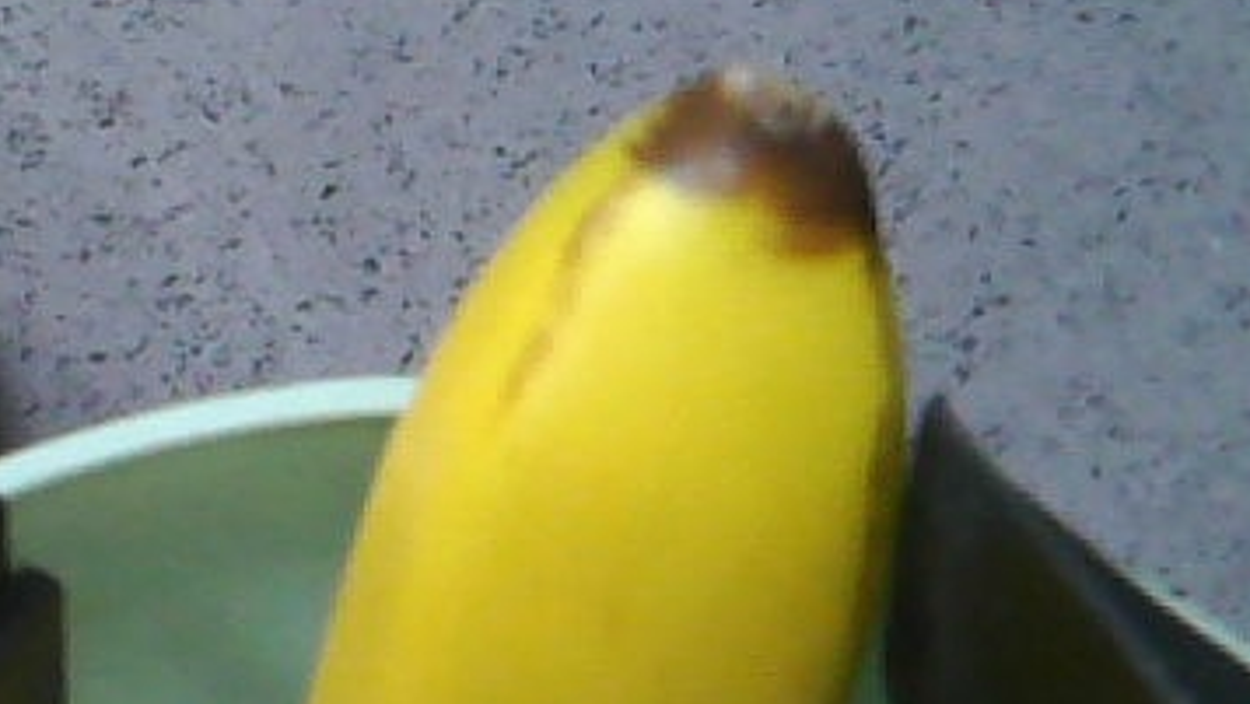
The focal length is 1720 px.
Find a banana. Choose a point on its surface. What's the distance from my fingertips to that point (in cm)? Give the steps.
Where the fingertips would meet: pixel (475, 608), depth ≈ 11.7 cm
Banana: pixel (625, 541), depth ≈ 10.6 cm
Ahead = object depth - fingertip depth = 10.6 - 11.7 = -1.1 cm
Right of the fingertips ≈ 0.9 cm
Down from the fingertips ≈ -0.7 cm
Straight-line distance = sqrt(ahead^2 + right^2 + down^2) = sqrt((-1.1)^2 + 0.9^2 + (-0.7)^2) = 1.6 cm
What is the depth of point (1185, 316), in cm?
26.8
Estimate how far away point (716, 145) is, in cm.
11.0
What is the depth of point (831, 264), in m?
0.11
